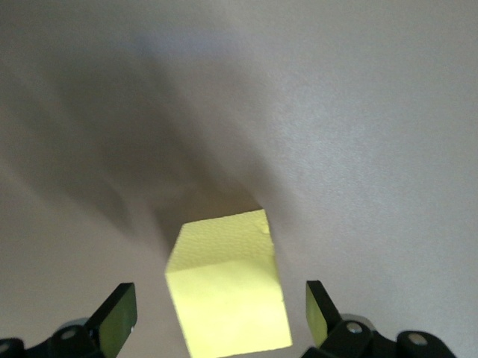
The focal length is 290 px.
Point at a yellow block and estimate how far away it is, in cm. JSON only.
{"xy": [221, 270], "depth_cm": 14.9}
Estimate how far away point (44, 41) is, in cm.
17.3
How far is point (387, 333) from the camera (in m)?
0.231
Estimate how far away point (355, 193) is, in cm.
19.9
